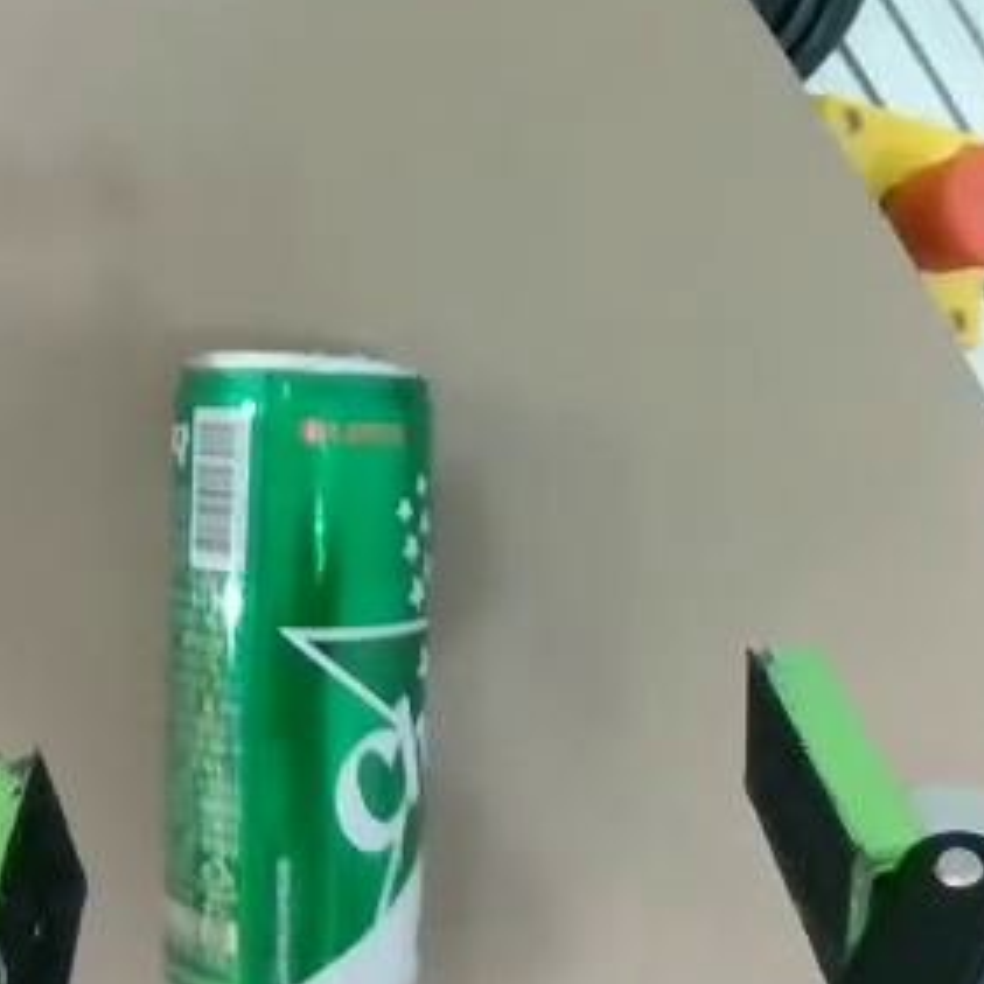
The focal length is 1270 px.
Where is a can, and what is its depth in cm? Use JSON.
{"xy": [302, 449], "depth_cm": 23.0}
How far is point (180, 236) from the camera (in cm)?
27.7
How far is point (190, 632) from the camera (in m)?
0.233
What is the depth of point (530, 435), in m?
0.287
